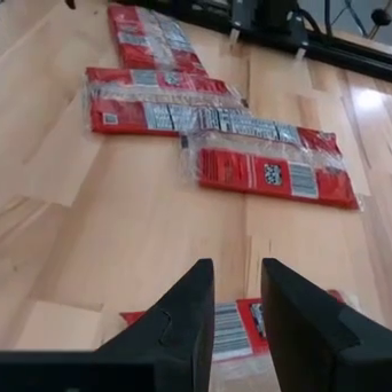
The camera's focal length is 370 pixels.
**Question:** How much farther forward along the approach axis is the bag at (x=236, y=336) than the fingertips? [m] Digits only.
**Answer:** 0.092

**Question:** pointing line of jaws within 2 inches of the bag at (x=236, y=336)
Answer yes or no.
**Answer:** No

